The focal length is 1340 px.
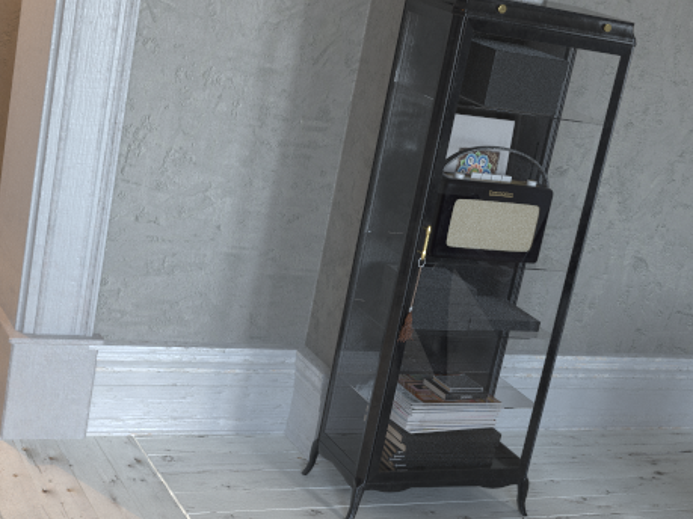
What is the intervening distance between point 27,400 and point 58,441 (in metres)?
0.15

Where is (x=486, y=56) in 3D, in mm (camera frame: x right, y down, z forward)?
(356, -512, 3386)

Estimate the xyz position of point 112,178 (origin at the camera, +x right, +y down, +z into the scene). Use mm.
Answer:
(-637, -219, 3710)

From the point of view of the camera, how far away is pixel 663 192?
4580 mm

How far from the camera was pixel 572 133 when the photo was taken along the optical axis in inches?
141

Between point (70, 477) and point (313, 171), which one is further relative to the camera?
point (313, 171)

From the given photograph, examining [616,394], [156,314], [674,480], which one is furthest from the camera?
[616,394]

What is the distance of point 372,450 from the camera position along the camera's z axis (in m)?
3.63

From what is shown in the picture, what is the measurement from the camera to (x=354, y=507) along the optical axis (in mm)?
3666

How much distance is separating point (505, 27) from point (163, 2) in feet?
3.05

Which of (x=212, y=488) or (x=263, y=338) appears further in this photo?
(x=263, y=338)

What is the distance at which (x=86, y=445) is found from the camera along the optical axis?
3.85 metres

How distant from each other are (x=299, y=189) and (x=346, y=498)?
3.02ft

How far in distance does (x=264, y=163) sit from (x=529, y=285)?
33.6 inches

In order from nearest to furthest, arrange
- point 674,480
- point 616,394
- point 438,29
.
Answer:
point 438,29
point 674,480
point 616,394

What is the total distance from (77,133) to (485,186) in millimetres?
1097

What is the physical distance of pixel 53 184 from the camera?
3.65 metres

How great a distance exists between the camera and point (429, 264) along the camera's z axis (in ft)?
11.5

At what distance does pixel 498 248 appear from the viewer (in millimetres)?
3593

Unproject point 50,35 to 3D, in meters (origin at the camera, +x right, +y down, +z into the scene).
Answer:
(-0.77, -0.58, 3.56)

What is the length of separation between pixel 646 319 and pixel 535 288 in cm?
119

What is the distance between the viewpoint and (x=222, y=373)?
13.3 feet

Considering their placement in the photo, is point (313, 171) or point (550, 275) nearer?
point (550, 275)
